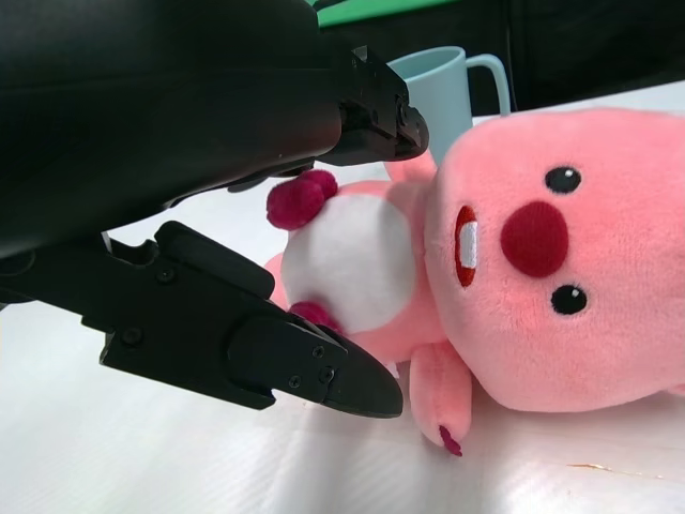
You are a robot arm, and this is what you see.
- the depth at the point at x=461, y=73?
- The camera is 31.6 cm from the point at x=461, y=73.
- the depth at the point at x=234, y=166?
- The camera is 7.3 cm from the point at x=234, y=166.
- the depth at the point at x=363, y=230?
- The camera is 16.8 cm from the point at x=363, y=230.
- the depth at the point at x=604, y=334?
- The camera is 12.9 cm from the point at x=604, y=334.
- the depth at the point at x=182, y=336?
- The camera is 8.8 cm from the point at x=182, y=336.
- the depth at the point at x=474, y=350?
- The camera is 14.6 cm from the point at x=474, y=350.
